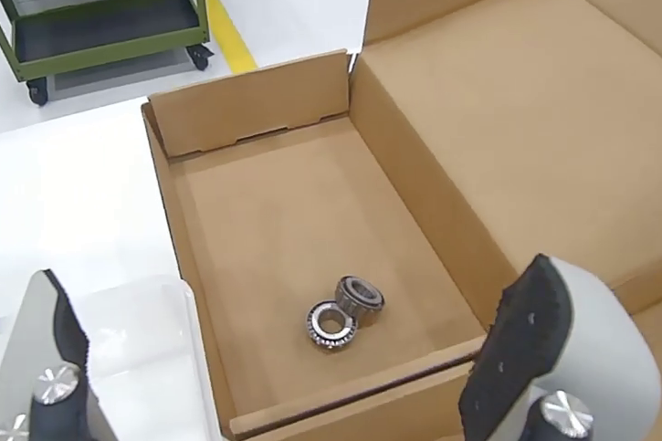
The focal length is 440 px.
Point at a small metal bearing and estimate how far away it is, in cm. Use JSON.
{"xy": [326, 312], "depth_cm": 33.2}
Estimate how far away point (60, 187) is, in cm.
43.5
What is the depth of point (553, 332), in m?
0.08
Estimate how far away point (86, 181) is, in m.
0.44
